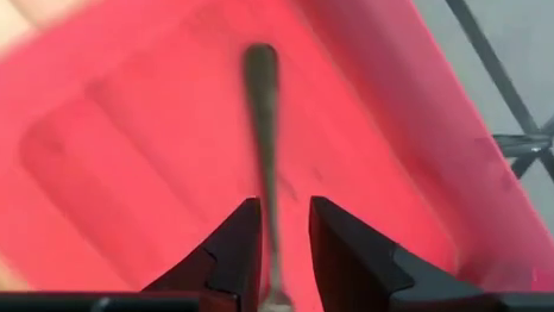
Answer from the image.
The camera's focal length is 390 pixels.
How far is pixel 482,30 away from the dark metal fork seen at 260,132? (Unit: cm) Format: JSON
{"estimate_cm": 149.8}
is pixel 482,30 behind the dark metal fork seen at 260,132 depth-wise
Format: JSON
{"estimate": true}
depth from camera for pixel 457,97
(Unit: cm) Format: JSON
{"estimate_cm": 18.8}
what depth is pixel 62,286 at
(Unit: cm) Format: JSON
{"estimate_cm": 17.7}
